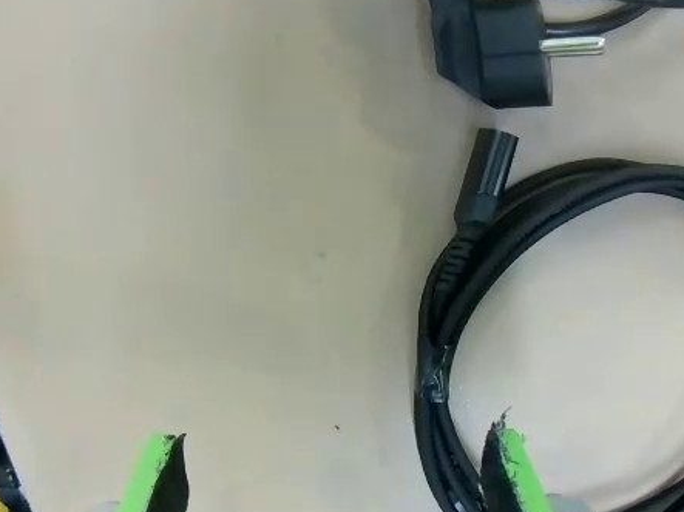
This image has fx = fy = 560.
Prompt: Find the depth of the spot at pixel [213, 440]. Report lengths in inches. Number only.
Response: 8

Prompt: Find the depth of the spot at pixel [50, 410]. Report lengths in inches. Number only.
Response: 8

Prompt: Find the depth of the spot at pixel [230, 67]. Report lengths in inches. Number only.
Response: 7

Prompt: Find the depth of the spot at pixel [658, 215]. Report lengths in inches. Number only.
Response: 7

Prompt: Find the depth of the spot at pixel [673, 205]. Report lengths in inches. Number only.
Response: 7

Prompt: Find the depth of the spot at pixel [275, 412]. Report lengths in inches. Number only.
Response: 8

